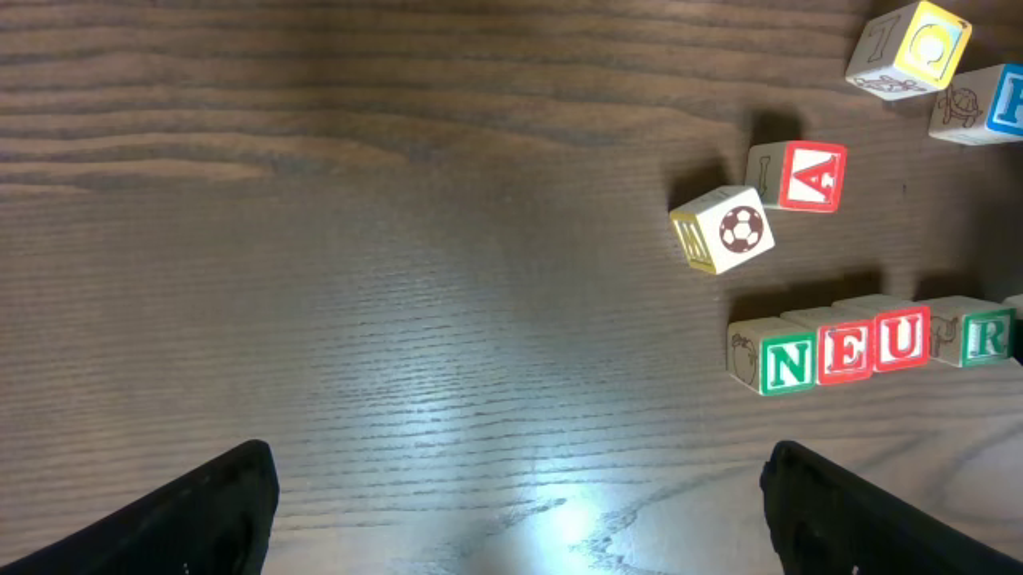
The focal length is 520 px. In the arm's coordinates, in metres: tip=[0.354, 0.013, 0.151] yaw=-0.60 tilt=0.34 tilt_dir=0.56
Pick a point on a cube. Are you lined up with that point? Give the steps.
Cube: pixel (911, 47)
Spot straight below the gripper: (465, 309)
Offset right in the picture ≈ 0.195 m
Offset up in the picture ≈ 0.122 m
Picture right, in the arm's axes = (cos(yaw), sin(yaw)) = (cos(-0.60), sin(-0.60)) = (0.825, -0.565)
Picture up, in the arm's axes = (-sin(yaw), cos(yaw)) = (0.565, 0.825)
Move = offset right × picture right + offset up × picture up = 0.195 × (0.825, -0.565) + 0.122 × (0.565, 0.825) = (0.230, -0.010) m
Target = tip + move = (0.354, 0.013) + (0.230, -0.010) = (0.584, 0.003) m
Length of the move = √(0.230² + (-0.010)²) = 0.230 m
Lined up (within 0.02 m)? 0.230 ≥ 0.02, so no
